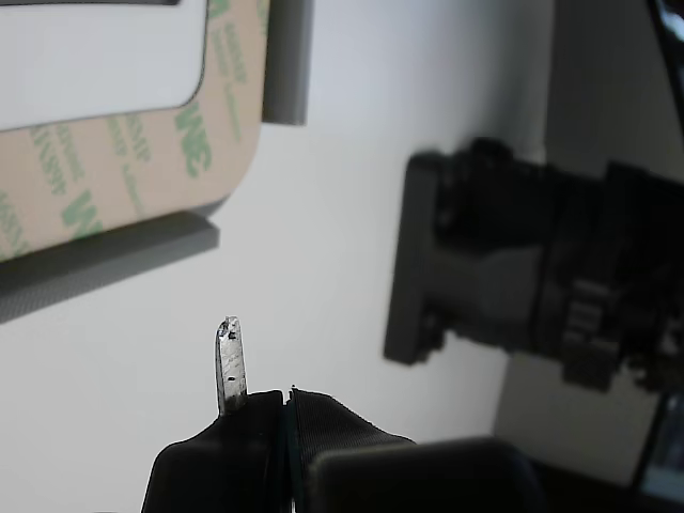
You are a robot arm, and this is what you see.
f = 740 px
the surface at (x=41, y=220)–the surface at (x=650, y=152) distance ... 31.1 in.
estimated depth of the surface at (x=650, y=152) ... 32.0 in.
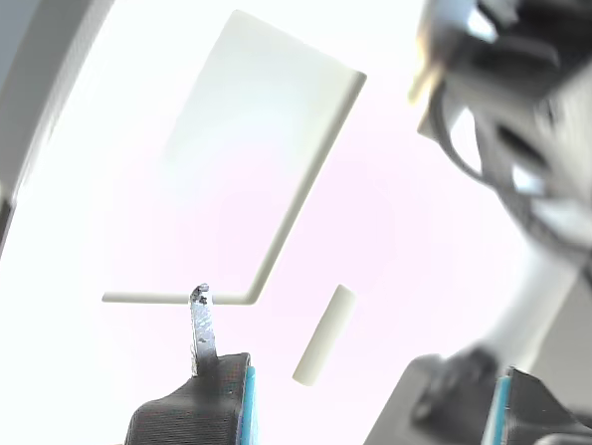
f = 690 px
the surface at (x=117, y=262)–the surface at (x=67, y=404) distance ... 2.2 in.
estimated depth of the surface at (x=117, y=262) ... 8.2 in.
